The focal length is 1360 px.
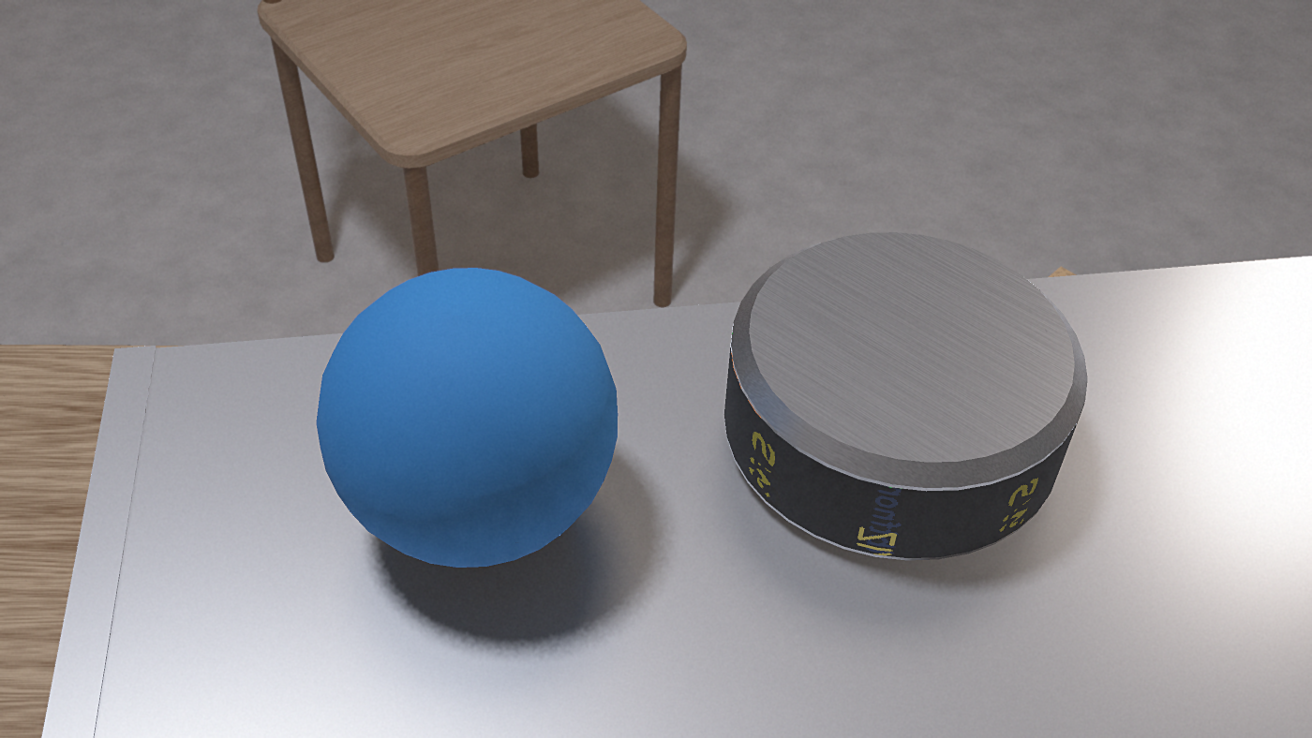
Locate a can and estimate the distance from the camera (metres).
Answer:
[902,394], 0.311 metres

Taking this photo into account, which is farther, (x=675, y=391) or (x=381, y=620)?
(x=675, y=391)

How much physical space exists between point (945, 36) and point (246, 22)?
134.1 centimetres

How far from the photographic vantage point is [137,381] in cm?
35.4

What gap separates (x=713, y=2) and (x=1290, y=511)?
246.7cm

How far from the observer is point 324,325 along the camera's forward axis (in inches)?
80.03

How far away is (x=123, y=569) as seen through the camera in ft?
1.031

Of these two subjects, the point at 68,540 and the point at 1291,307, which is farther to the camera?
the point at 68,540

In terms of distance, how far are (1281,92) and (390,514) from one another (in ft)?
8.532

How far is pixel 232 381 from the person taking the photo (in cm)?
35.6

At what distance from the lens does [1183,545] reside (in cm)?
32.7

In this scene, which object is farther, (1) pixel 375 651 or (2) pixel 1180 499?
(2) pixel 1180 499

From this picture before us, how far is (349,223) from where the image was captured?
2.195m

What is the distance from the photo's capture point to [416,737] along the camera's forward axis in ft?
0.941

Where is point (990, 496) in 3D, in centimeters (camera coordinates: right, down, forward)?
(7.5, 2.9, 30.3)

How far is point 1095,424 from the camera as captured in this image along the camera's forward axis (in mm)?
353

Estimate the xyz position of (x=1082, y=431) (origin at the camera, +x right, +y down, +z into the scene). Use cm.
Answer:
(11.0, 1.6, 35.1)

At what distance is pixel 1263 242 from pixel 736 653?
2.167 m
